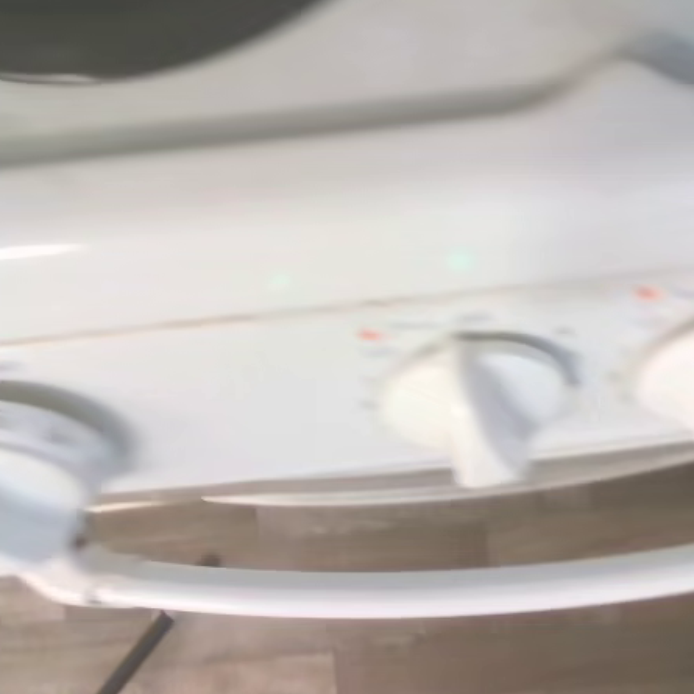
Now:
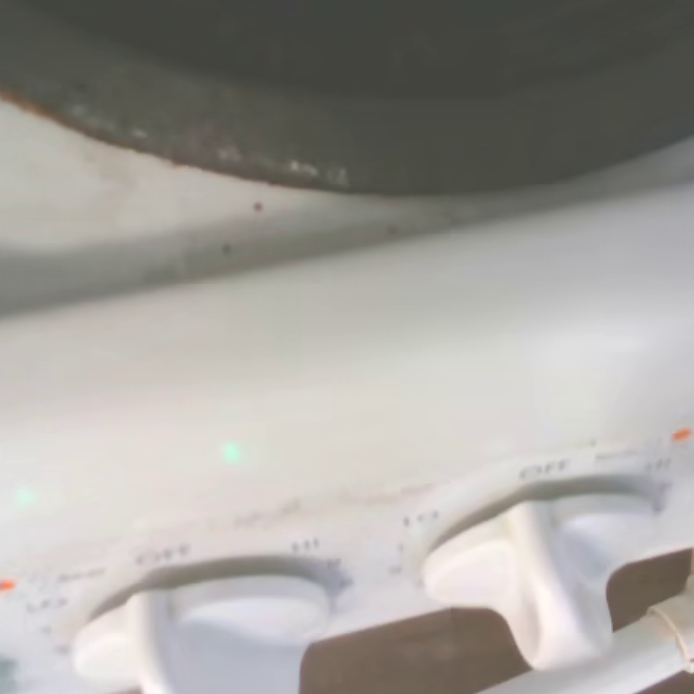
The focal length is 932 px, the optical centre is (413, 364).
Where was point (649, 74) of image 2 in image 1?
out of view
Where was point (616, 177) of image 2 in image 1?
out of view
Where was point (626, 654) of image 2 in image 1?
out of view
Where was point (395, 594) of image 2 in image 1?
out of view
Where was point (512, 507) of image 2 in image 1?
out of view
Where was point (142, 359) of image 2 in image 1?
out of view
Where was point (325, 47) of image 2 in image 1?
out of view
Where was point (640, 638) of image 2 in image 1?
out of view
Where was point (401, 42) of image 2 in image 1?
out of view
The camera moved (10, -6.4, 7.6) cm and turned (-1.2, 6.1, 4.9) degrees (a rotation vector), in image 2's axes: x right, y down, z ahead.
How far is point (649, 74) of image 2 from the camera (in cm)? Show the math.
Match in image 1: out of view, so can't triangulate
Depth by eye ~ 15.2 cm
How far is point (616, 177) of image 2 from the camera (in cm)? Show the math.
Match in image 1: out of view, so can't triangulate
Depth by eye ~ 15.3 cm
